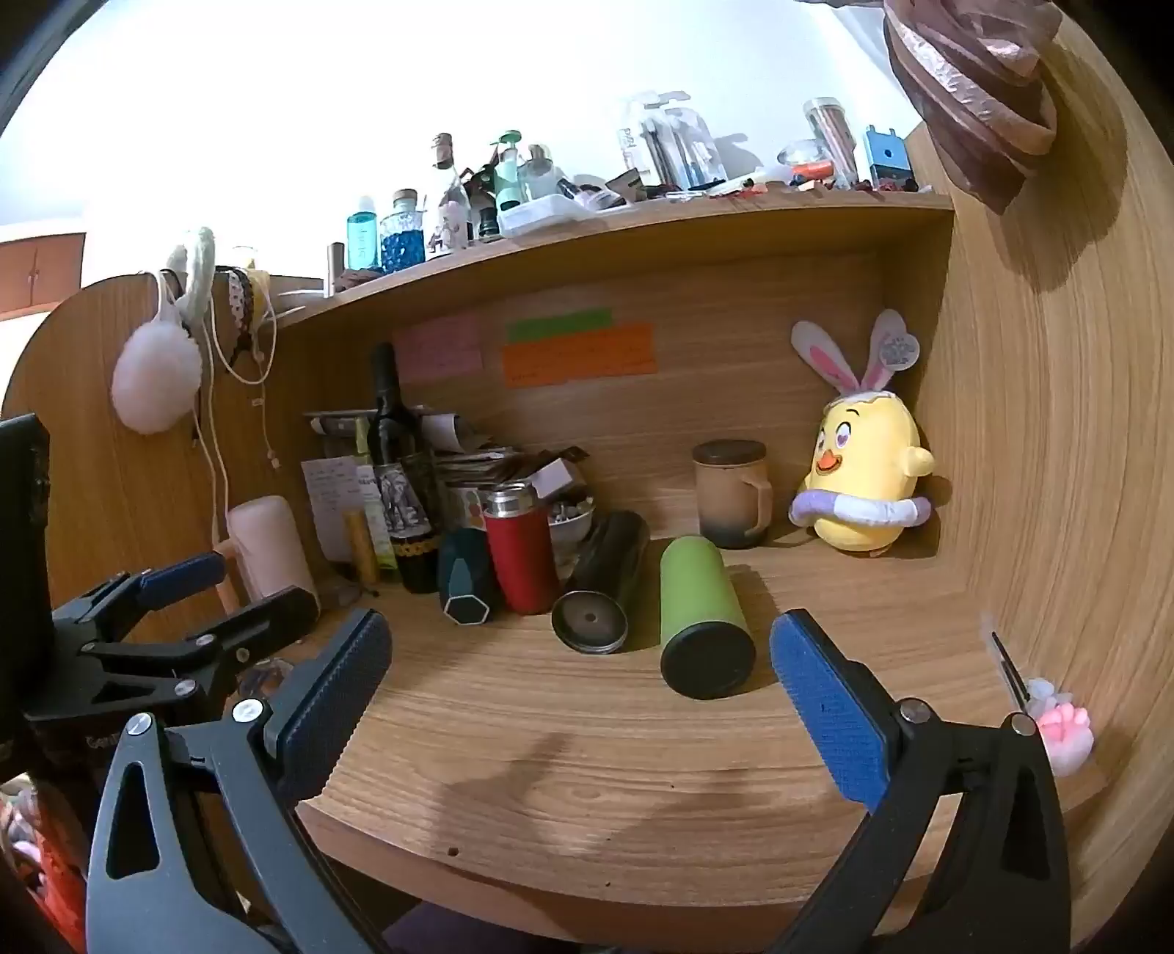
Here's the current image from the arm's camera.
Would the green tumbler at x=706, y=647 need a longer hook than the red flask to pull it in to the camera? no
Suppose a toss meant for the red flask hit the mug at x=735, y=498 instead. Did it go wide to the left or right of the target, as seen by the camera? right
Taking image rows numbered from the top, is the row of the mug minus the row of the green tumbler at x=706, y=647 negative or positive? negative
If this photo were flipped horizontally, left to right, would the red flask be on the right or left side of the mug? right
